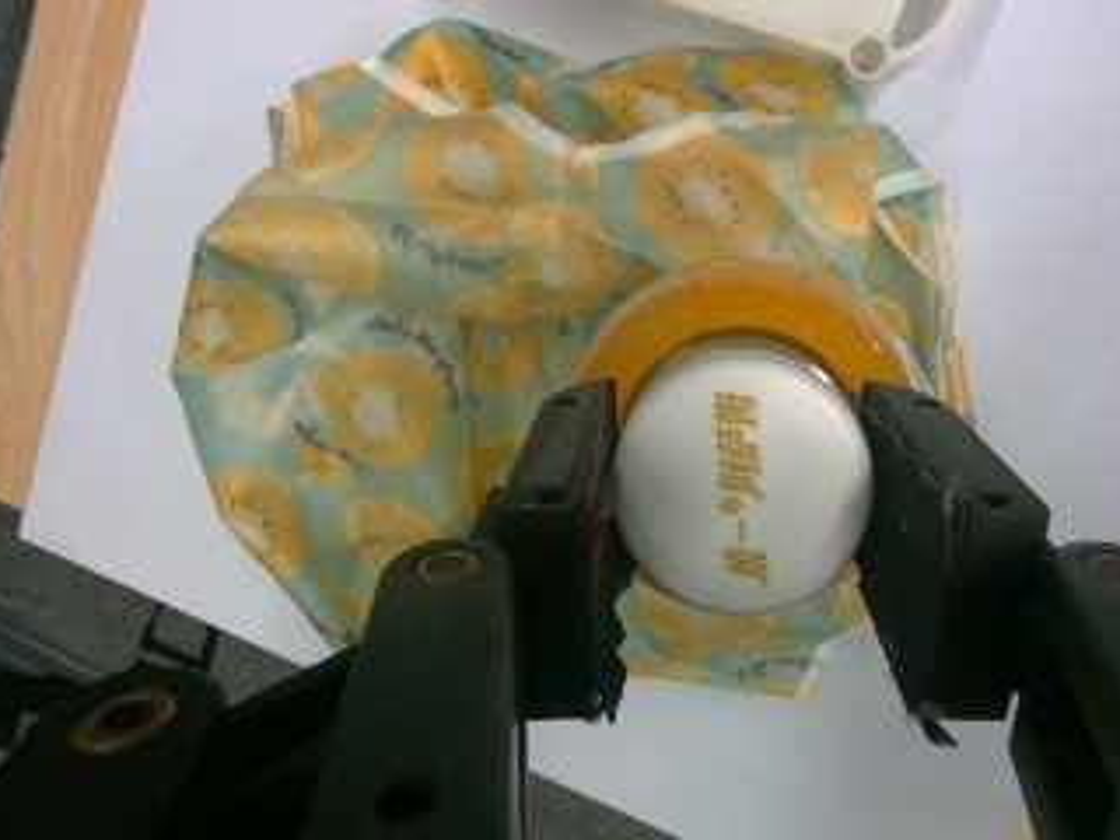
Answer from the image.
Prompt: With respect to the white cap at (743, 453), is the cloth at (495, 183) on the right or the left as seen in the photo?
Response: Left

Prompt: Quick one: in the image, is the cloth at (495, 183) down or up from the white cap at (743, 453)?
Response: Up

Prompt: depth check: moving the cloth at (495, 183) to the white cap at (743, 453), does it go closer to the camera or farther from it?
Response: Closer

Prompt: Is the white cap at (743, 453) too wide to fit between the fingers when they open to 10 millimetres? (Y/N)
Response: Y

